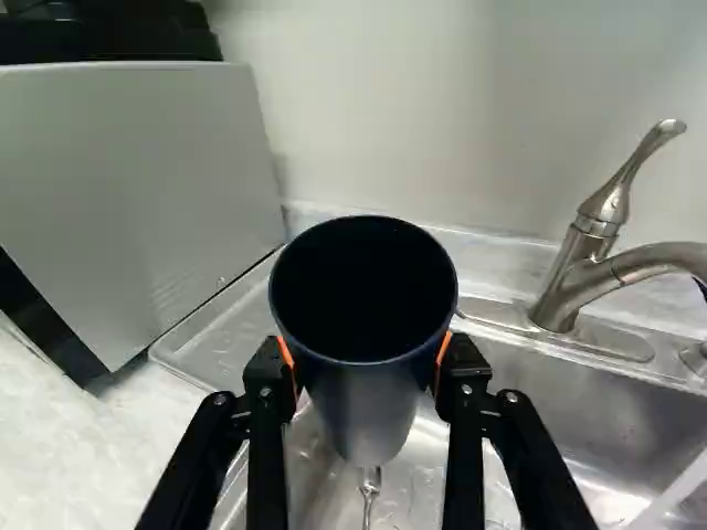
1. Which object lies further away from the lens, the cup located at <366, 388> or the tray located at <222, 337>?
tray
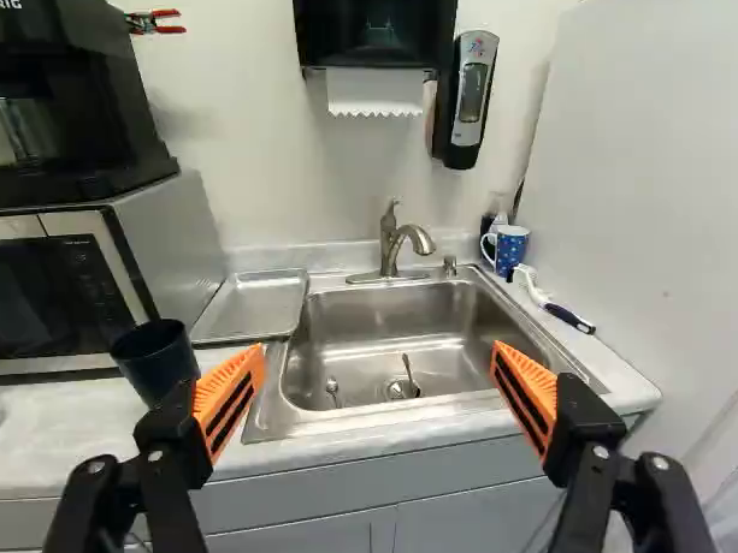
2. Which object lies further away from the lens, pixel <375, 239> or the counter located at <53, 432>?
pixel <375, 239>
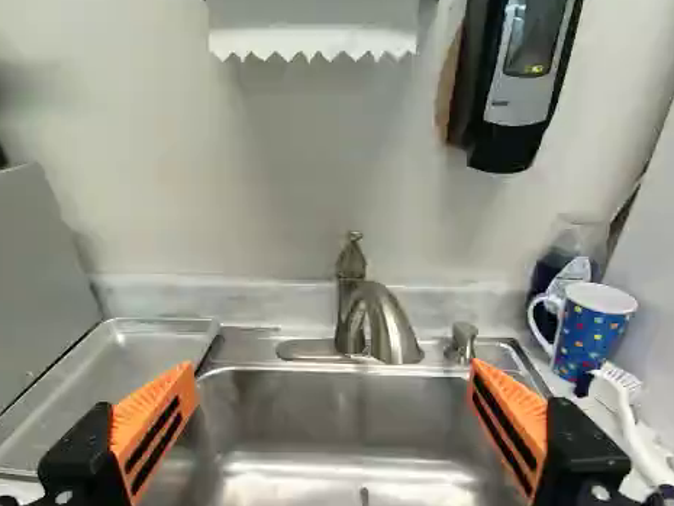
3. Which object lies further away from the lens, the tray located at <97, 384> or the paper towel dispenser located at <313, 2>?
tray
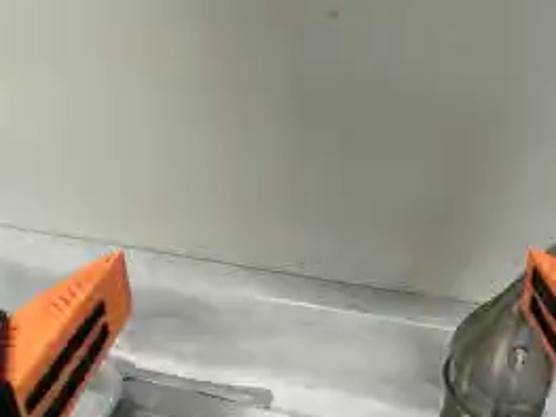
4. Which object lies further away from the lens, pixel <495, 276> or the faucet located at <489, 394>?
pixel <495, 276>
